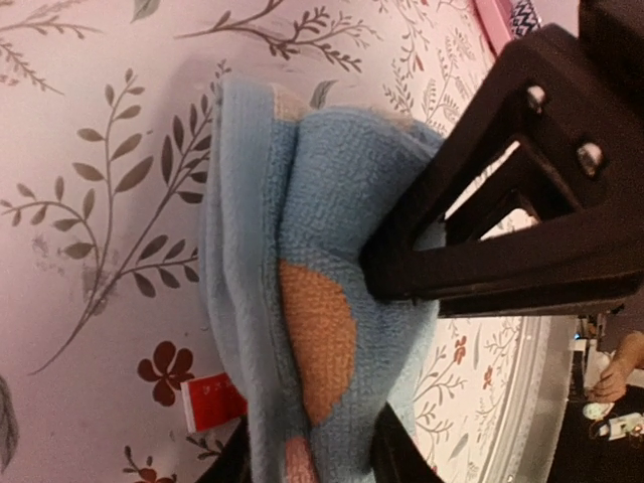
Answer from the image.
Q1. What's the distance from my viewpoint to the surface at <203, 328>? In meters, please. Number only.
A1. 0.089

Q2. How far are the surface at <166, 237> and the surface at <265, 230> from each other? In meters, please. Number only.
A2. 0.028

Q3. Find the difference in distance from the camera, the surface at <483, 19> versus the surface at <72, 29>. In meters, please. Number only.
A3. 0.230

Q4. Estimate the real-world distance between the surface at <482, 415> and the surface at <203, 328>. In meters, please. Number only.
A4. 0.227

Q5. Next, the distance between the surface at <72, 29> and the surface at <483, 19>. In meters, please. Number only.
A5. 0.384

